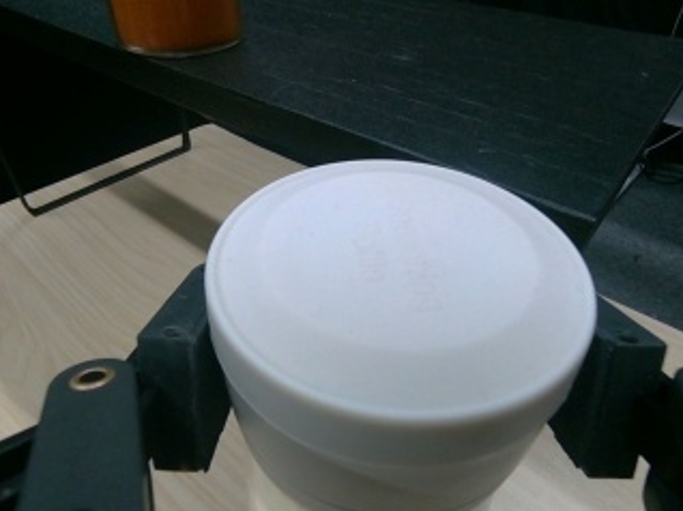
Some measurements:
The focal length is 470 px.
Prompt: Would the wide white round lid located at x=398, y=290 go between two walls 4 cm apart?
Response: No

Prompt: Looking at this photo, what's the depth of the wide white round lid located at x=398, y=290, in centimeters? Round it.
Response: 7

